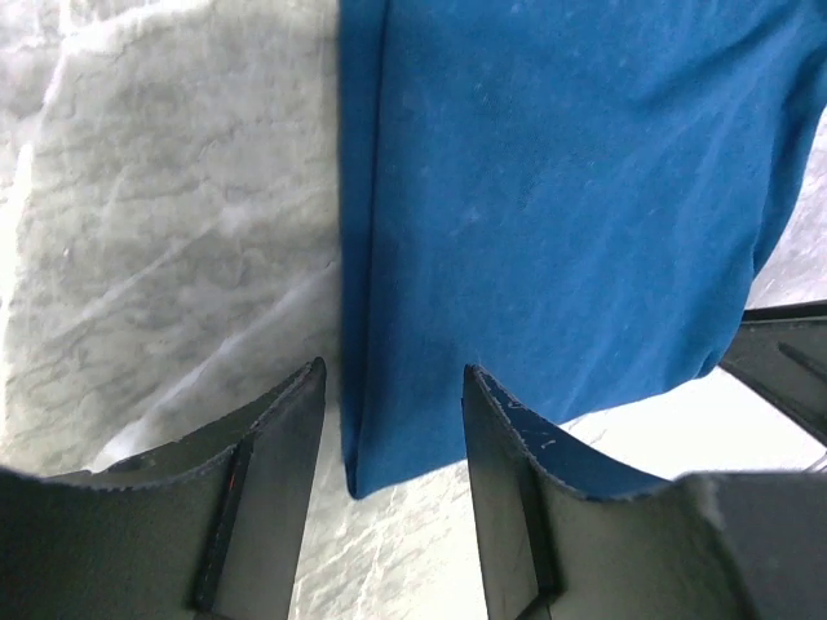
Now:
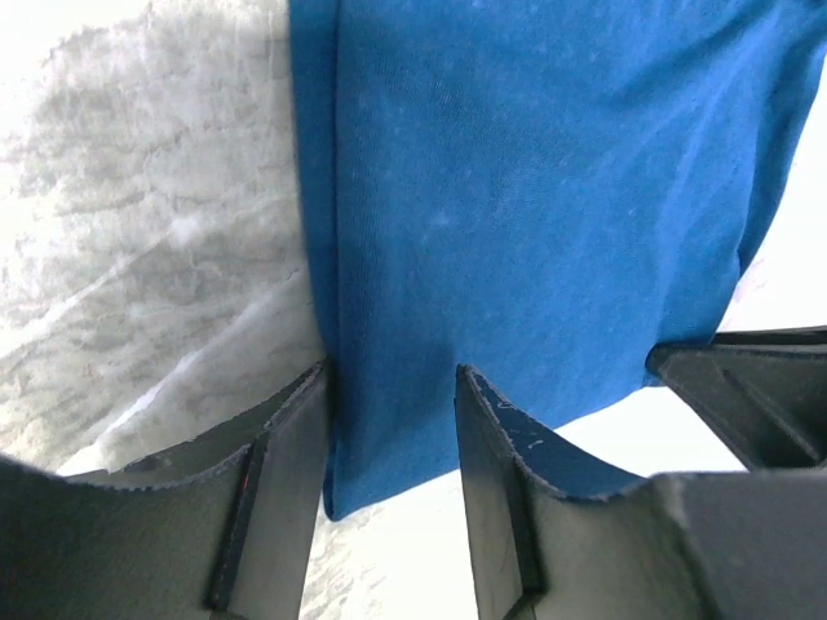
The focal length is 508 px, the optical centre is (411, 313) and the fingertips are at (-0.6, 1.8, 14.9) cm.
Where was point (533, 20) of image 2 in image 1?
[568, 25]
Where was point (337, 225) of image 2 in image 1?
[374, 217]
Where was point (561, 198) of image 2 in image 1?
[585, 198]
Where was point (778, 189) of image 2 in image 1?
[791, 195]
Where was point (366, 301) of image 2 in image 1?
[396, 291]
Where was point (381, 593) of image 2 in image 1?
[398, 575]
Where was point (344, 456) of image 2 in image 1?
[367, 437]
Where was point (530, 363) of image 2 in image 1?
[548, 357]
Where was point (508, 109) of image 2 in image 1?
[541, 110]
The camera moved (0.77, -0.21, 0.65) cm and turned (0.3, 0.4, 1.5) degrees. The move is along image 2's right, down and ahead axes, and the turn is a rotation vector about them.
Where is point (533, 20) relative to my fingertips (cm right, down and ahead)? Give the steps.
In image 1: (568, 25)
Lens distortion: small
Corrected for the turn = (568, 25) rotated by (-0.3, -0.4, -1.5) degrees = (556, 25)
Disparity in x = 556 - 533 = 23 px
Pixels from centre = 556 - 411 = 145 px
Depth = (focal length × move right - pixels from centre × move ahead) / disparity = (508 × 0.77 - 145 × 0.65) / 23 = (391.16 - 94.25) / 23 = 296.91 / 23 = 12.9 cm
Right of the camera ≈ 3.1 cm
Down from the camera ≈ -7.6 cm
Offset = (right, down, depth) - fingertips = (3.1, -7.6, 12.9) - (-0.6, 1.8, 14.9) = (3.7, -9.4, -2.0) cm
Would closing now pinch that exact spot? no
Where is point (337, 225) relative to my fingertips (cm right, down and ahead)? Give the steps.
In image 1: (374, 217)
Lens distortion: small
Corrected for the turn = (374, 217) rotated by (-0.3, -0.4, -1.5) degrees = (368, 221)
Disparity in x = 368 - 337 = 31 px
Pixels from centre = 368 - 411 = -43 px
Depth = (focal length × move right - pixels from centre × move ahead) / disparity = (508 × 0.77 - (-43) × 0.65) / 31 = (391.16 - (-27.95)) / 31 = 419.11 / 31 = 13.5 cm
Right of the camera = (x - centre x) × depth / focal length = (337 - 411) × 13.5 / 508 = -2.0 cm
Down from the camera = (y - centre y) × depth / focal length = (225 - 313) × 13.5 / 508 = -2.3 cm
Offset = (right, down, depth) - fingertips = (-2.0, -2.3, 13.5) - (-0.6, 1.8, 14.9) = (-1.4, -4.1, -1.4) cm
Would closing now pinch that exact spot? no
